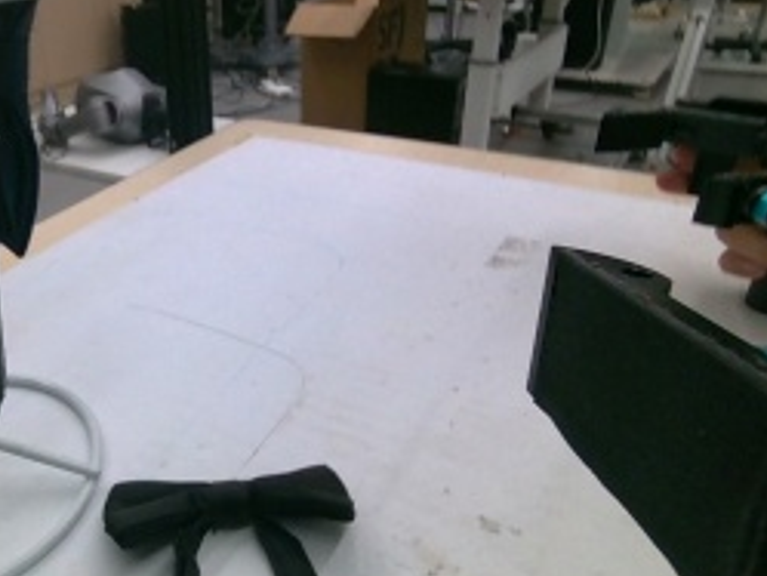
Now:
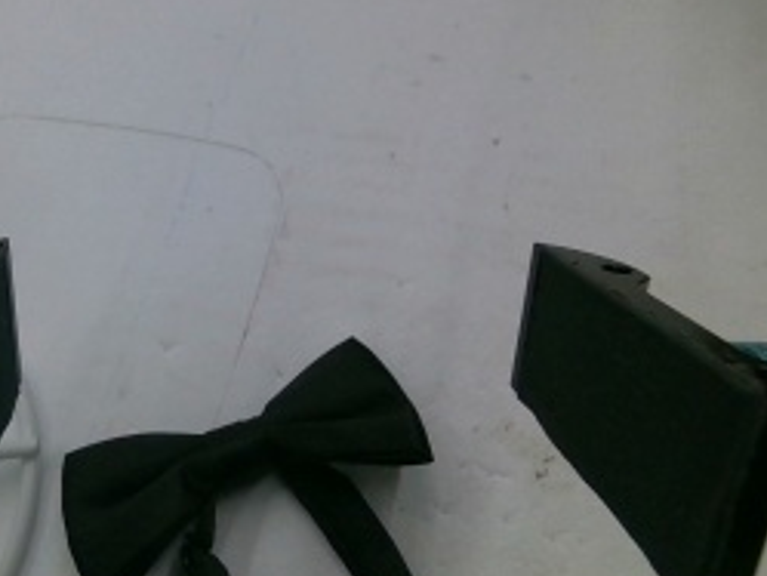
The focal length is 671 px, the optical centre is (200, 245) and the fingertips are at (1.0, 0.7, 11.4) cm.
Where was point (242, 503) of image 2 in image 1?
[223, 539]
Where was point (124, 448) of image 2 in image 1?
[154, 482]
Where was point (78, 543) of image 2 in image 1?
[110, 521]
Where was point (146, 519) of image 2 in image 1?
[160, 510]
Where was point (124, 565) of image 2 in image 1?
[138, 530]
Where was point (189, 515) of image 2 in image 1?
[189, 516]
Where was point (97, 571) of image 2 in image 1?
[119, 525]
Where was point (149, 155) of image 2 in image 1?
[224, 347]
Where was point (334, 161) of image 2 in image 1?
[344, 375]
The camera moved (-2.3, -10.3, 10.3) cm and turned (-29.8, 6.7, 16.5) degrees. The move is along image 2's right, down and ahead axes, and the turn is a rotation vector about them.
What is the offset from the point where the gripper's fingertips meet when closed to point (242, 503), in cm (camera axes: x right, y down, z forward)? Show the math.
Match in image 1: (223, 539)
Lens distortion: small
With the camera's turn undone = (223, 539) rotated by (29.8, -6.7, -16.5) degrees = (173, 171)
Parallax in y = 171 − 503 = -332 px
Pixels from centre = 171 − 245 = -74 px
Depth = (focal length × move down − pixels from centre × move ahead) / parallax = (671 × (-10.3) − (-74) × 10.3) / (-332) = (-6911.3 − (-762.2)) / (-332) = -6149.1 / (-332) = 18.5 cm
Right of the camera = (x − centre x) × depth / focal length = (242 − 200) × 18.5 / 671 = 1.2 cm
Down from the camera = (y − centre y) × depth / focal length = (503 − 245) × 18.5 / 671 = 7.1 cm
Offset = (right, down, depth) − fingertips = (1.2, 7.1, 18.5) − (1.0, 0.7, 11.4) = (0.2, 6.4, 7.1) cm
Between the fingers? no
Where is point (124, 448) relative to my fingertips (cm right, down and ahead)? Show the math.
Match in image 1: (154, 482)
Lens distortion: small
With the camera's turn undone = (154, 482) rotated by (29.8, -6.7, -16.5) degrees = (95, 142)
Parallax in y = 142 − 448 = -306 px
Pixels from centre = 142 − 245 = -103 px
Depth = (focal length × move down − pixels from centre × move ahead) / parallax = (671 × (-10.3) − (-103) × 10.3) / (-306) = (-6911.3 − (-1060.9)) / (-306) = -5850.4 / (-306) = 19.1 cm
Right of the camera = (x − centre x) × depth / focal length = (124 − 200) × 19.1 / 671 = -2.2 cm
Down from the camera = (y − centre y) × depth / focal length = (448 − 245) × 19.1 / 671 = 5.8 cm
Offset = (right, down, depth) − fingertips = (-2.2, 5.8, 19.1) − (1.0, 0.7, 11.4) = (-3.2, 5.1, 7.7) cm
Between the fingers? no
